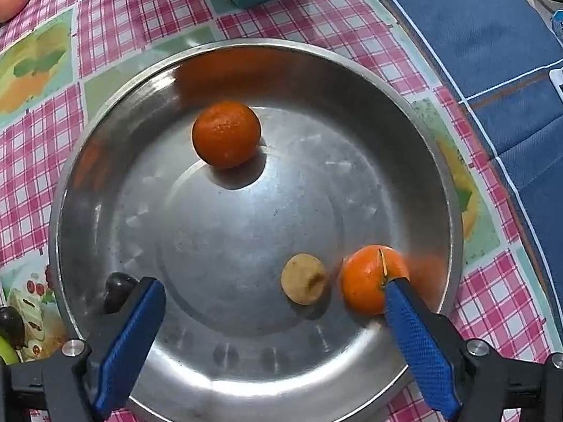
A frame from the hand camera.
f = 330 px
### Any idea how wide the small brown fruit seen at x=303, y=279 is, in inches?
The real width of the small brown fruit seen at x=303, y=279 is roughly 1.0 inches.

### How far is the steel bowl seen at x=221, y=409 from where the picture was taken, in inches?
In this image, the depth of the steel bowl seen at x=221, y=409 is roughly 6.0 inches.

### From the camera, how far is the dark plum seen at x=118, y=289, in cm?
Seen from the camera, the dark plum seen at x=118, y=289 lies at a depth of 16.7 centimetres.

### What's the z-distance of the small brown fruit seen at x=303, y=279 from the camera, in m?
The estimated depth of the small brown fruit seen at x=303, y=279 from the camera is 0.162 metres.

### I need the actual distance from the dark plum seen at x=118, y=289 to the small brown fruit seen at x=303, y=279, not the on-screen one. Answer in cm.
From the dark plum seen at x=118, y=289 to the small brown fruit seen at x=303, y=279 it is 10.5 centimetres.

